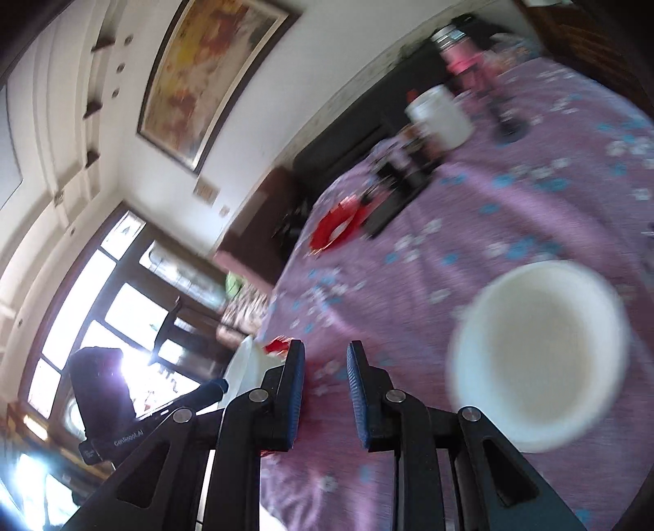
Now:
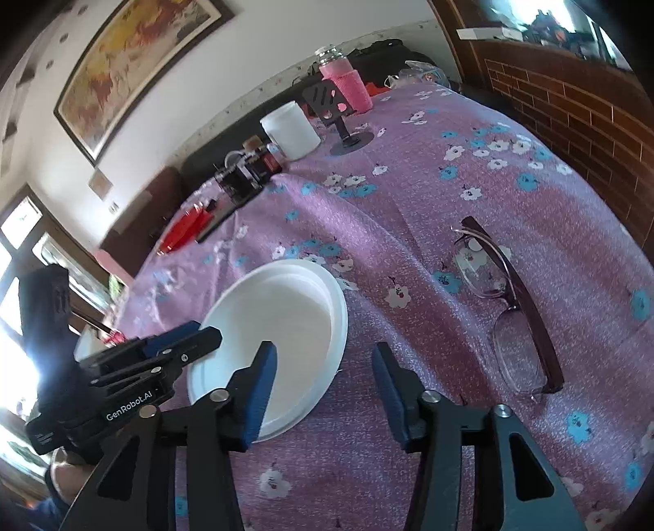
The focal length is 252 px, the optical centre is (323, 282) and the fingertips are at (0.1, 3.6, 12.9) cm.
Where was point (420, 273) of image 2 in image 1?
[640, 273]
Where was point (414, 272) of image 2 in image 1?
[638, 272]
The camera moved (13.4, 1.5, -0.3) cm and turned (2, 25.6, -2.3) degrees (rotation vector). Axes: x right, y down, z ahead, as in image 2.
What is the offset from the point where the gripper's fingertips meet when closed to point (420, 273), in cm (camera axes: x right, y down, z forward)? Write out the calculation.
In image 1: (640, 273)
Lens distortion: too large to triangulate
Depth ≈ 17.9 cm
Right of the camera ≈ 7.3 cm
Down from the camera ≈ -0.7 cm
From the fingertips = (right, down, depth) − fingertips = (7.3, -0.7, 17.9) − (0.1, 3.6, 12.9) = (7.2, -4.3, 5.0) cm
Between the fingers? no
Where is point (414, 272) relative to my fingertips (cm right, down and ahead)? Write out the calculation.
In image 1: (638, 272)
Lens distortion: too large to triangulate
Depth ≈ 18.3 cm
Right of the camera ≈ 7.0 cm
Down from the camera ≈ -0.7 cm
From the fingertips = (right, down, depth) − fingertips = (7.0, -0.7, 18.3) − (0.1, 3.6, 12.9) = (6.9, -4.3, 5.4) cm
Between the fingers? no
